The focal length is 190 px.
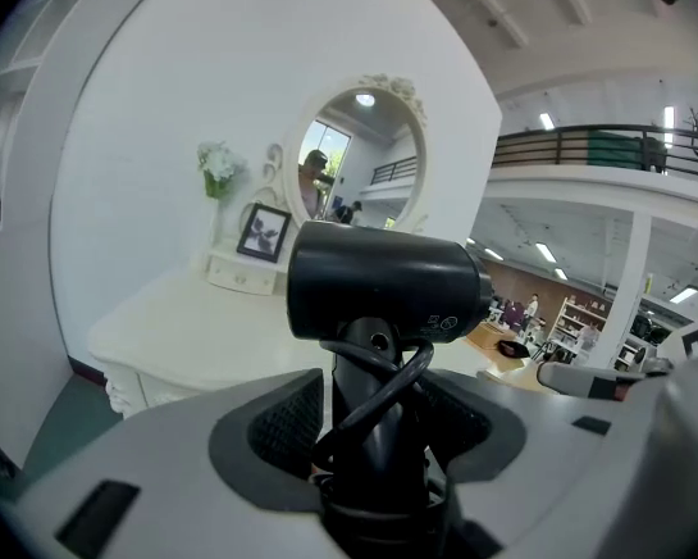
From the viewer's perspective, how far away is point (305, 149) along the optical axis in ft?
1.755

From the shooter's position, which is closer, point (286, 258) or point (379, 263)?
point (379, 263)

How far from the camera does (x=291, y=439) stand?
2.94 inches

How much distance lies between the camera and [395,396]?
3.28 inches

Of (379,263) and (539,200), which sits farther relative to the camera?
(539,200)

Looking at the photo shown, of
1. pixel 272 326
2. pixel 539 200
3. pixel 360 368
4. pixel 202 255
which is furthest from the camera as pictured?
pixel 539 200

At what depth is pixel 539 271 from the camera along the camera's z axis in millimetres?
3954

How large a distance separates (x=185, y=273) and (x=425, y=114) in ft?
3.220

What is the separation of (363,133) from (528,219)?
410.0 cm

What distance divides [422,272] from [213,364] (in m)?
0.311

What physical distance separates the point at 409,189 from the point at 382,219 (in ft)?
0.571

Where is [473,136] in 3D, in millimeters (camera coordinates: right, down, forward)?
(597, -709, 705)

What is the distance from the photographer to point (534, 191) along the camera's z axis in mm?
2177

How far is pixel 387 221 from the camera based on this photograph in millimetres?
721

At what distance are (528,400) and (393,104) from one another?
86.2cm

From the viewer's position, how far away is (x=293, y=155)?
0.508 meters

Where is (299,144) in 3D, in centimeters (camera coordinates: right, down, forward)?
(-15.4, -39.9, 49.9)

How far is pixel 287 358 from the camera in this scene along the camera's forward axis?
1.076 feet

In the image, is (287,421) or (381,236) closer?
(287,421)

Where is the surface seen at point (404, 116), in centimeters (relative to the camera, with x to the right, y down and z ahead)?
(19.9, -62.7, 58.7)

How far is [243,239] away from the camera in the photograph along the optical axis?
19.33 inches

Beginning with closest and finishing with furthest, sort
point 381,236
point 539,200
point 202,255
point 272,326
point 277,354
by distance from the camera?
point 381,236 < point 277,354 < point 272,326 < point 202,255 < point 539,200

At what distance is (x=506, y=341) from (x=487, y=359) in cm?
40.6
